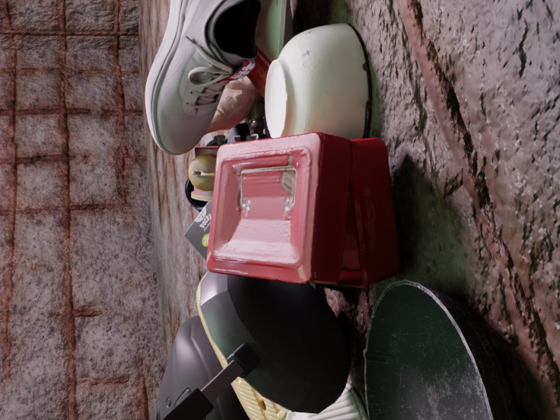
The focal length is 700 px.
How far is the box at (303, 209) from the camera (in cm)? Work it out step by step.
Endpoints: (212, 209), (394, 209)
True size ≈ 16.3 cm
Apparent size = 394 - 212 = 182 px
Distance = focal length * true size / apparent size = 700 * 16.3 / 182 = 62.7 cm
